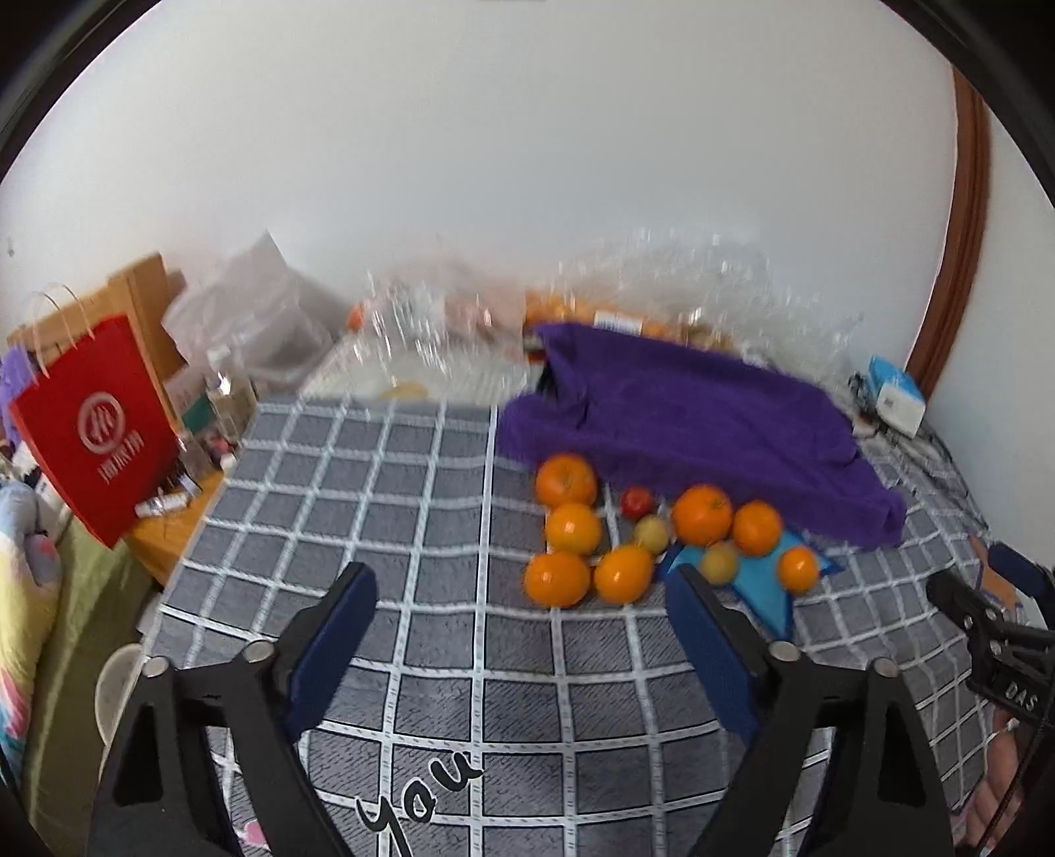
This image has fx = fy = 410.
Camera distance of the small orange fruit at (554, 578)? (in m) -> 0.208 meters.
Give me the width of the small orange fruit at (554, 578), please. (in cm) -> 3.7 centimeters.
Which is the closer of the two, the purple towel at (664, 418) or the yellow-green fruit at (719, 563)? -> The yellow-green fruit.
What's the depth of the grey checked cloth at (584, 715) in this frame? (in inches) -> 6.6 inches.
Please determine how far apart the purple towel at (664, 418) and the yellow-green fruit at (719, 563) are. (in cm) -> 16.7 centimeters.
